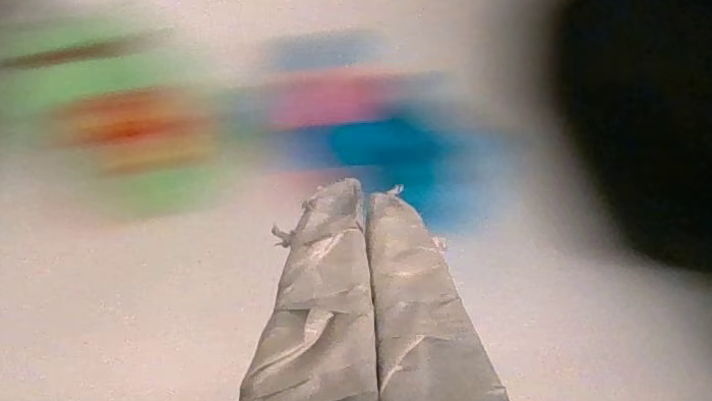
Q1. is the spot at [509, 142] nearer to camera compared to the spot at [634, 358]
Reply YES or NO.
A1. NO.

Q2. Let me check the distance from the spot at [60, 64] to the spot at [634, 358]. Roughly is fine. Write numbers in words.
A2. Fifty centimetres.

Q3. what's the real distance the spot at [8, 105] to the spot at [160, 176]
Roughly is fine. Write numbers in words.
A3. Twelve centimetres.

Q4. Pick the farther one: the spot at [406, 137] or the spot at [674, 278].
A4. The spot at [674, 278].

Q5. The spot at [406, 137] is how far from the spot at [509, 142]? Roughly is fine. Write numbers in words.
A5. Seventeen centimetres.

